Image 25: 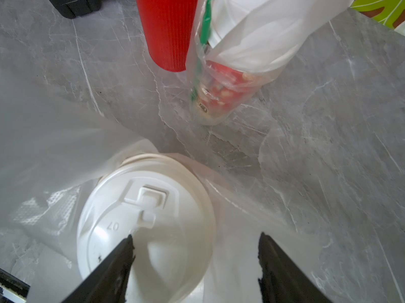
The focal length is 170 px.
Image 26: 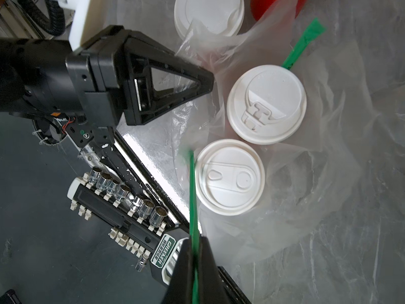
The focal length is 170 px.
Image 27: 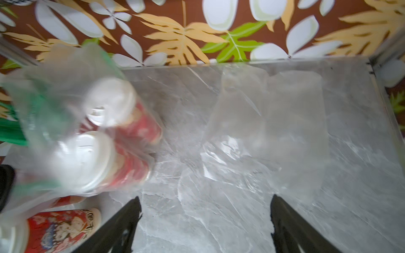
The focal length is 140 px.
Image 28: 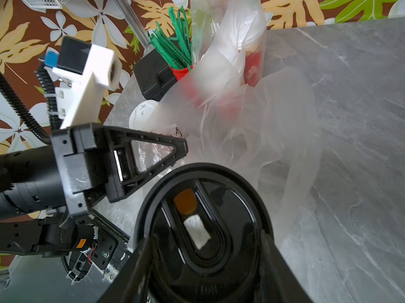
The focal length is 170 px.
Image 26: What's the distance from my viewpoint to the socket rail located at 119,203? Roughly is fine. Roughly 38 cm.
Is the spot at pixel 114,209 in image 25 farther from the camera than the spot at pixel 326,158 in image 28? No.
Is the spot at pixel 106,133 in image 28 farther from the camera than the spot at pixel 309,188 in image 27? No.
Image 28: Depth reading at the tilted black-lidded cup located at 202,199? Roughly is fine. Roughly 10 cm.
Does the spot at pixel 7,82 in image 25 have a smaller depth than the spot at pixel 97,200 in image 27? Yes.
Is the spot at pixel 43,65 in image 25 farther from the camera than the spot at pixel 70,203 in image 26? No.
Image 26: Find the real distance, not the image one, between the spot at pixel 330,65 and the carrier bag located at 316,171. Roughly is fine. Roughly 21 cm.
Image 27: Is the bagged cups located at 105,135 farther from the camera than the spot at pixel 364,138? No.
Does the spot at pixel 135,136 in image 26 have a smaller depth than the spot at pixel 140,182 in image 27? No.
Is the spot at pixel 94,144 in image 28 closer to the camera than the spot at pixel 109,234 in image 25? No.
